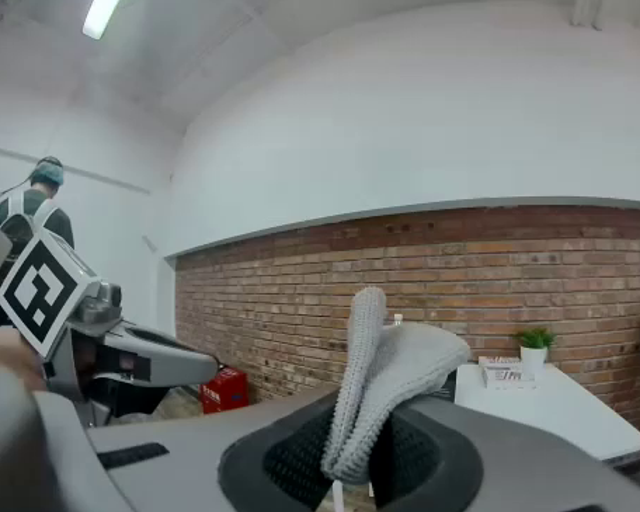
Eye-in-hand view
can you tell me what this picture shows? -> a gripper holds a light grey knitted fabric item in a room with a brick and white wall, a white table with a potted plant on it, a red box on the floor and a person off to the left.
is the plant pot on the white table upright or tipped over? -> upright
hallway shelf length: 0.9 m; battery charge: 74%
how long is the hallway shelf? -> 0.9 m
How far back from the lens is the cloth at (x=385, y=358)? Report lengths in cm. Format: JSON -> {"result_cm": 9.0}
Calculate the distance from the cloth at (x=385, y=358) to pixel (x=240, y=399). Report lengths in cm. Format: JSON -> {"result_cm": 153.6}
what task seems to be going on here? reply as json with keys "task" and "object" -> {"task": "holding or moving a piece of fabric with the gripper", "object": "light grey knitted fabric item"}
